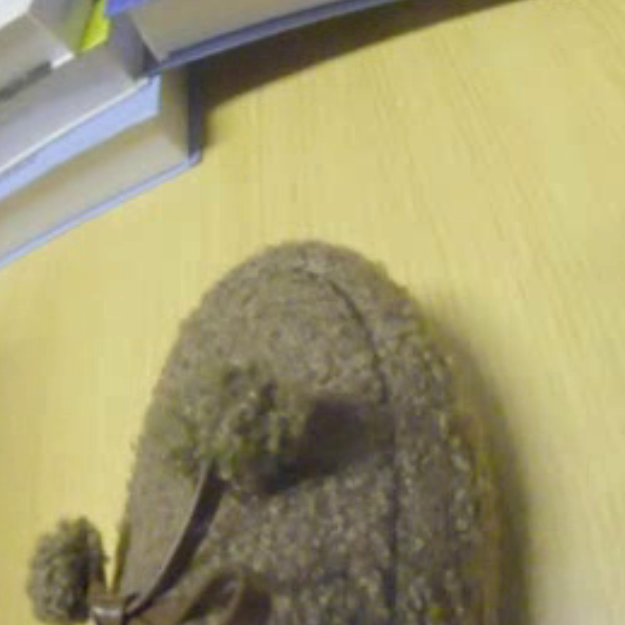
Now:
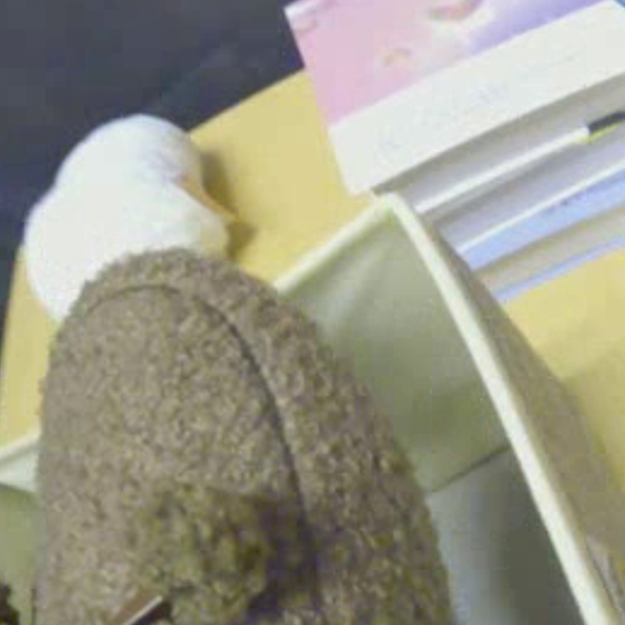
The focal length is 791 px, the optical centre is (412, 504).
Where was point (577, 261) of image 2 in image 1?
out of view
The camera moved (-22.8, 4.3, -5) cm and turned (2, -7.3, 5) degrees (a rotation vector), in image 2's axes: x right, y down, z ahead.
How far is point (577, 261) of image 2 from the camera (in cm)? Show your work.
In image 1: out of view, so can't triangulate
Depth ≈ 36.2 cm
